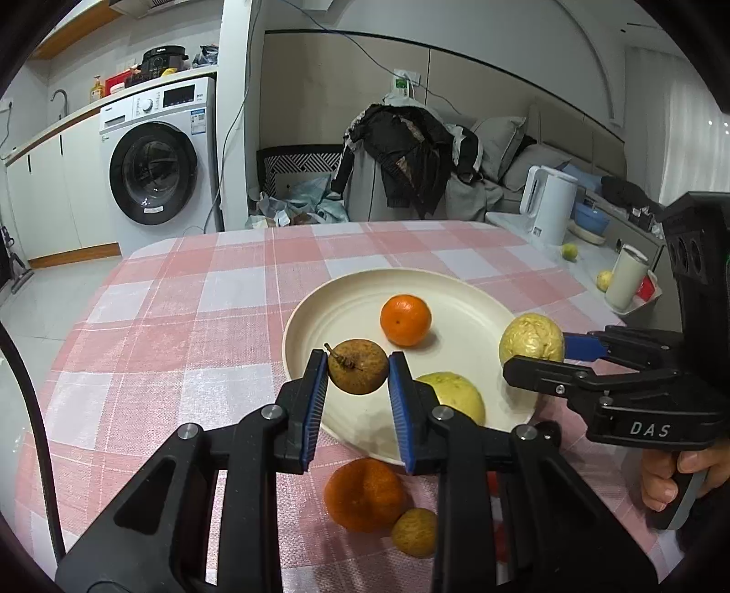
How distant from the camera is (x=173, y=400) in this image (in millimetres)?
163

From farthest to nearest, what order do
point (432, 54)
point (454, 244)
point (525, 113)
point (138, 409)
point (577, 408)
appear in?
1. point (525, 113)
2. point (432, 54)
3. point (454, 244)
4. point (138, 409)
5. point (577, 408)

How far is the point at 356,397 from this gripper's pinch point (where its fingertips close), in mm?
68

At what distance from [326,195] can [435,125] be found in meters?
0.845

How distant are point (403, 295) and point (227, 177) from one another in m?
1.197

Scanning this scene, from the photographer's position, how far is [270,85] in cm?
132.3

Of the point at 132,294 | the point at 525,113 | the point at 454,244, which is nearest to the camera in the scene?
the point at 132,294

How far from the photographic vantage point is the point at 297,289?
0.291 metres

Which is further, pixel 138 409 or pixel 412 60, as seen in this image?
pixel 412 60

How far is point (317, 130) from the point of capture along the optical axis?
1.550 m

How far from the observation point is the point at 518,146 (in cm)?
128.2

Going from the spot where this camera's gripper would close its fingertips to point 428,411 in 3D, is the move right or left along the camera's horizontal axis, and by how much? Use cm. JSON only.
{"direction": "right", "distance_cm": 2.3}

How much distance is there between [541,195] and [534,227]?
107 mm

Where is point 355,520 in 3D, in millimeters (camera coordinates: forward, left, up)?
(97, 1, -109)

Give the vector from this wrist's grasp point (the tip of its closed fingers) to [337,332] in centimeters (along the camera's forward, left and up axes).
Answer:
(10.2, 1.7, -0.4)

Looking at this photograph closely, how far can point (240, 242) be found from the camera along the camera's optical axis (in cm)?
37.5

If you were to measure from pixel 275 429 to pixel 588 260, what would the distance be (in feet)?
3.145

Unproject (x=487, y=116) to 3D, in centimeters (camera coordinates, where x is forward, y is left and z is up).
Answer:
(165.3, -96.7, 126.8)

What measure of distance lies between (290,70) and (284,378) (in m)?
1.791

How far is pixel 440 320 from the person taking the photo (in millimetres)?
252

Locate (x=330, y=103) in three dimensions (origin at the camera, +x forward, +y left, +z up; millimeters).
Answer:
(1467, 176, 1125)

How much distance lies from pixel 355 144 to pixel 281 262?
88.8 centimetres

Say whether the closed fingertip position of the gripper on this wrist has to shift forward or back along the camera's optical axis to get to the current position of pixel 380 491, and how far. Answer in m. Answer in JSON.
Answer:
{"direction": "back", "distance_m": 0.026}

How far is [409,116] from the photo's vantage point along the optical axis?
966 mm

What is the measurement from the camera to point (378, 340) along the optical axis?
0.754 feet

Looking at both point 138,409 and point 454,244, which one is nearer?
point 138,409
